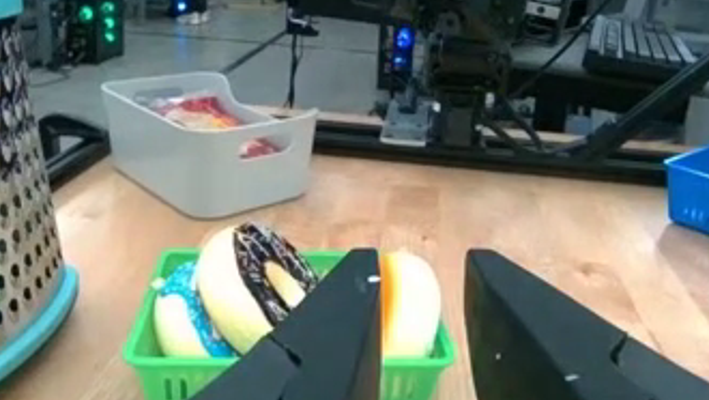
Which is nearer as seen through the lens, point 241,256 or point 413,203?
point 241,256

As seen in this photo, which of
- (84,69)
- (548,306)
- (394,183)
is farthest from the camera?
(84,69)

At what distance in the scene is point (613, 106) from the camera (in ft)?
3.193

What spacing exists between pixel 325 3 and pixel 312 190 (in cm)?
66.7

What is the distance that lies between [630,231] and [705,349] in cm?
18.6

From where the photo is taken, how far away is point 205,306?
0.339 meters

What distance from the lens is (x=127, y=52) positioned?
15.153 ft

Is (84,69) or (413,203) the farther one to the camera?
(84,69)

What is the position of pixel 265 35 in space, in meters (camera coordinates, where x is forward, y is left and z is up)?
(4.837, 0.628, 1.159)

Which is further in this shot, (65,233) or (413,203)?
(413,203)

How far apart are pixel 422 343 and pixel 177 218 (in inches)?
12.61

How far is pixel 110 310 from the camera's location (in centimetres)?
45.3

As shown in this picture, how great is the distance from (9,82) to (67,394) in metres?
0.167

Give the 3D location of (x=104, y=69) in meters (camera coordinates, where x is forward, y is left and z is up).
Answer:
(4.350, 1.583, 0.824)

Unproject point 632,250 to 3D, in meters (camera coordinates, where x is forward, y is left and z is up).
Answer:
(0.587, -0.233, -0.042)

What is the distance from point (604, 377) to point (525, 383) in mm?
14

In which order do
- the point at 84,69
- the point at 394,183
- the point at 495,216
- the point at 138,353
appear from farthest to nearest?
the point at 84,69, the point at 394,183, the point at 495,216, the point at 138,353

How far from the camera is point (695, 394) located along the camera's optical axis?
0.064 metres

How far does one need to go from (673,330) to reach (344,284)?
44.5 cm

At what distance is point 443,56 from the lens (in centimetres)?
72.0

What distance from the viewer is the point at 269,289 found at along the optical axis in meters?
0.340

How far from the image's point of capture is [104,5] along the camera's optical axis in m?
4.722

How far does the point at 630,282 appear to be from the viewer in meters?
0.533
